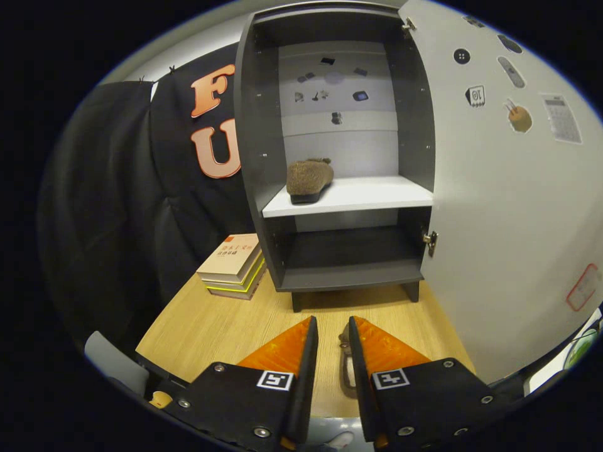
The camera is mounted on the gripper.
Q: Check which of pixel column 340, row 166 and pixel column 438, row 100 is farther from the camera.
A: Pixel column 340, row 166
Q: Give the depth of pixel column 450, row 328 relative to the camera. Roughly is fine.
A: Around 308 mm
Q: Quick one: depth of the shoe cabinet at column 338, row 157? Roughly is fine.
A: Around 572 mm
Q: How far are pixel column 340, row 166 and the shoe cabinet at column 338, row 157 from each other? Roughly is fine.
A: Around 32 mm
